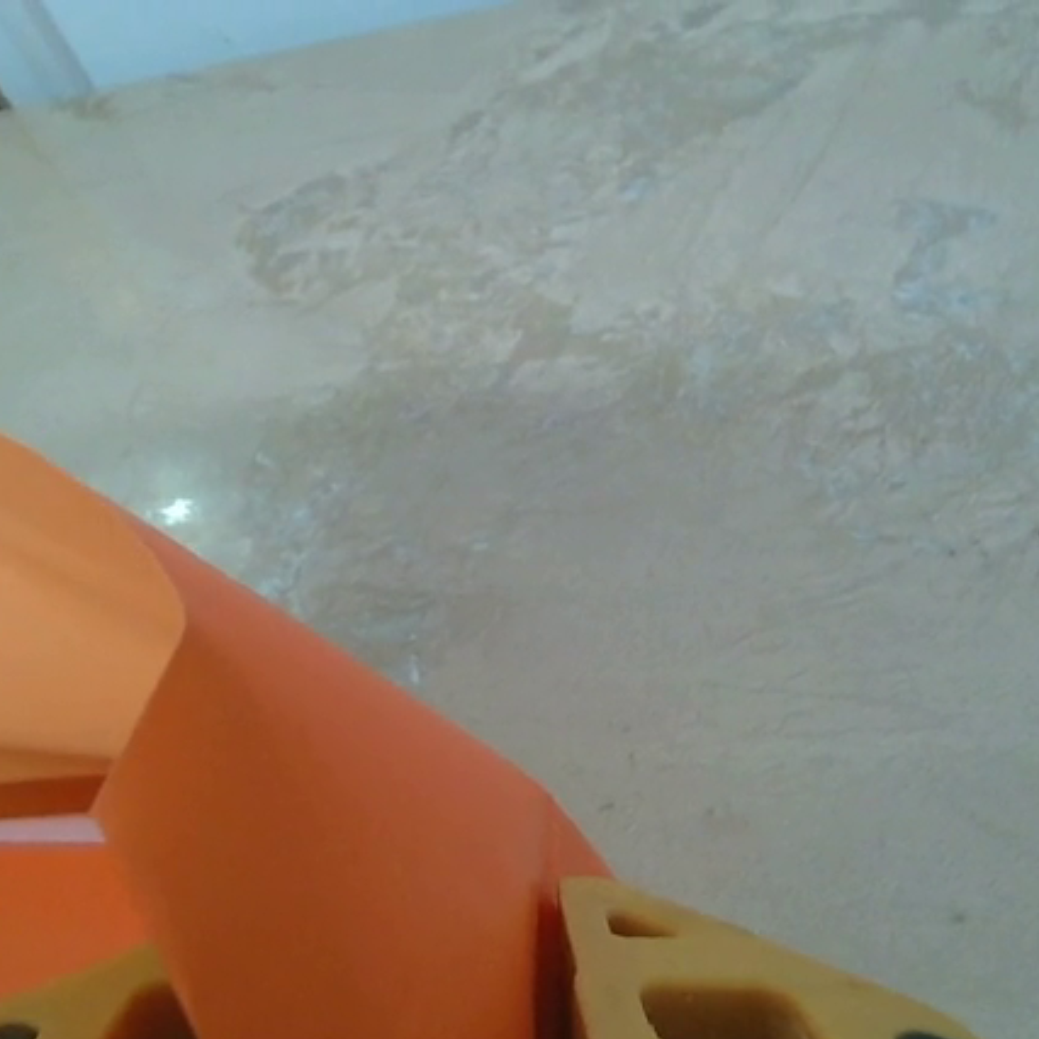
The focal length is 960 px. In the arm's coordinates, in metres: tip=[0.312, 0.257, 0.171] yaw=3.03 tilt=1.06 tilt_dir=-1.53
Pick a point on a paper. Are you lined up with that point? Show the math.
Paper: pixel (368, 955)
Spot straight below the gripper: (471, 923)
Error right in the picture ≈ 0.000 m
Error up in the picture ≈ -0.009 m
Picture right, in the arm's axes = (cos(yaw), sin(yaw)) = (cos(3.03), sin(3.03)) = (-0.994, 0.111)
Picture up, in the arm's axes = (-sin(yaw), cos(yaw)) = (-0.111, -0.994)
Move = error right × picture right + error up × picture up = 0.000 × (-0.994, 0.111) + (-0.009) × (-0.111, -0.994) = (0.001, 0.009) m
Target = tip + move = (0.312, 0.257) + (0.001, 0.009) = (0.313, 0.266) m
Distance to move = √(0.001² + 0.009²) = 0.009 m
Lined up (within 0.02 m)? 0.009 < 0.02, so yes
